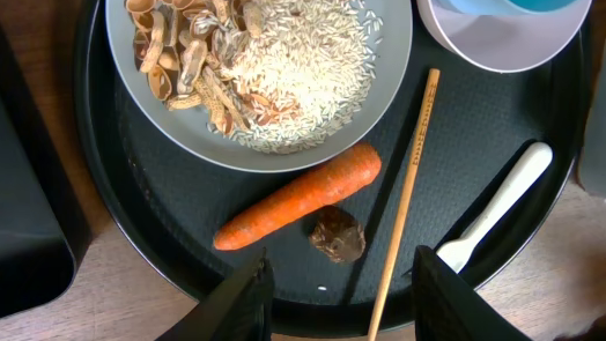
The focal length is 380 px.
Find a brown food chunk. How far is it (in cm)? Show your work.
Position in the image: (337, 236)
Edges: (316, 218), (362, 254)
Size in the image = sqrt((362 - 316)**2 + (254 - 218)**2) = 58 px
Physical size ~ 4.3 cm
Depth = focal length * physical size / size in the image = 380 * 4.3 / 58 = 28.2 cm
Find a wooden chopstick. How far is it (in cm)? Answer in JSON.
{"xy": [408, 195], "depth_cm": 28.4}
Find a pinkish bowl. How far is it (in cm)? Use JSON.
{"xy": [495, 41], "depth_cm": 25.8}
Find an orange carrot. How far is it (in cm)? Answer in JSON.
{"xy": [304, 195], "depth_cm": 25.6}
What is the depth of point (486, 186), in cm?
31.3
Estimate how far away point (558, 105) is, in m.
0.310
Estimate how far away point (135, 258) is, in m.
0.266
